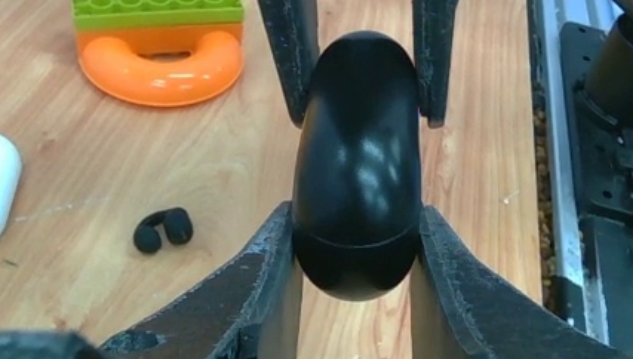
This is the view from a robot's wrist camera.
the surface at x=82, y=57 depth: 0.37 m.
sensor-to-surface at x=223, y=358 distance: 0.07 m.
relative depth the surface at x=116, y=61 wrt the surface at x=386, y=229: 0.25 m.
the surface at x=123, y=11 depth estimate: 0.37 m.
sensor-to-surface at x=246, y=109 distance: 0.37 m.
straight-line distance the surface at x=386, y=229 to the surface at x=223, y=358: 0.05 m.
